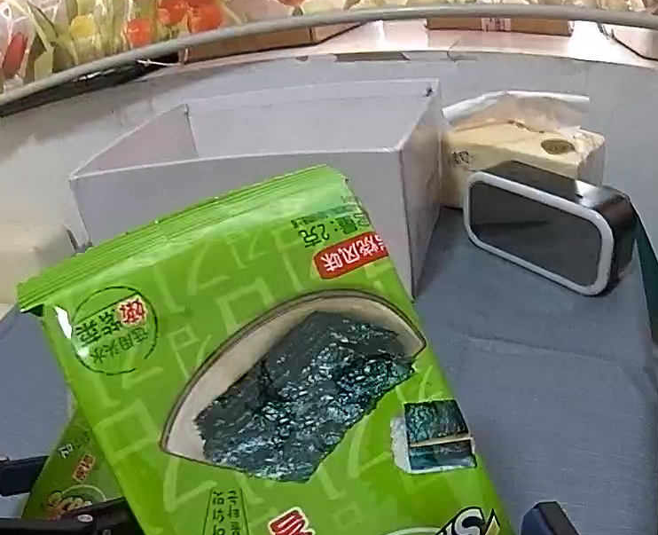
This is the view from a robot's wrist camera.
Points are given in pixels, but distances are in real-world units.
Between point (6, 202) and point (178, 171), the distance is 91 cm.
Between point (178, 171) and point (94, 36), the one that comes first in depth is point (178, 171).
Between point (28, 384) and point (300, 308), the lens is nearest to point (300, 308).
Relative to the camera, point (6, 202) sits at a depth of 107 cm.
